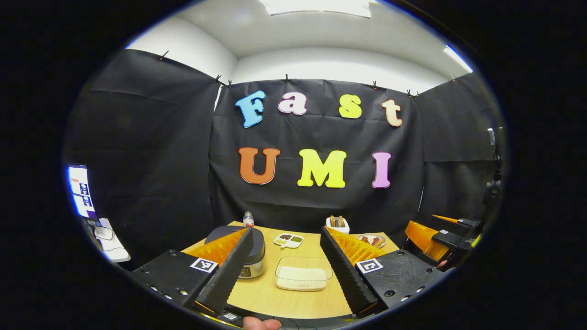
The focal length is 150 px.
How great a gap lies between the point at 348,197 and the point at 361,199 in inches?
3.93

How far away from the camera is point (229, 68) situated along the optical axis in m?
1.367

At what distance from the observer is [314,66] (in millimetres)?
1211

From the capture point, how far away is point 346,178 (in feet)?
3.102

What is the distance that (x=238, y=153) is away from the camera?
1048mm

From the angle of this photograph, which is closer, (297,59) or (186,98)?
(186,98)

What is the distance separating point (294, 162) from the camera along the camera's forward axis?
0.999m

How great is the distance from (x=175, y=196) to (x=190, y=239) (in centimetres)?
40.9

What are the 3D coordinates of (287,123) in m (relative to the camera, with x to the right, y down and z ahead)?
(-0.035, -0.355, 1.024)

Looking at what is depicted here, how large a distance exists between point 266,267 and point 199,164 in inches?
35.22

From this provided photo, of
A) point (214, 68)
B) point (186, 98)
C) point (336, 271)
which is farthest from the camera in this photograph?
point (214, 68)

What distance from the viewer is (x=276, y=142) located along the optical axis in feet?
3.340

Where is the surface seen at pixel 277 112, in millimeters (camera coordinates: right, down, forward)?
(-109, -468, 1025)

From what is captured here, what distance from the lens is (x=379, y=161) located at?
0.894m

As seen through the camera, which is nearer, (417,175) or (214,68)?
(417,175)

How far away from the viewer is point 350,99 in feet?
3.147

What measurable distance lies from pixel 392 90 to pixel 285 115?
38.74 inches

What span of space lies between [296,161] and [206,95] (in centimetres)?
93.8

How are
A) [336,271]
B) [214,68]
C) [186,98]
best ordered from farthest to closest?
[214,68] → [186,98] → [336,271]

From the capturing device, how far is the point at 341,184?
3.099ft

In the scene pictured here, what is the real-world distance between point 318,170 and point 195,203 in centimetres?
95.2

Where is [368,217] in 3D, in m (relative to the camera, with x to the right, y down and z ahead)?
(0.538, 0.401, 0.875)
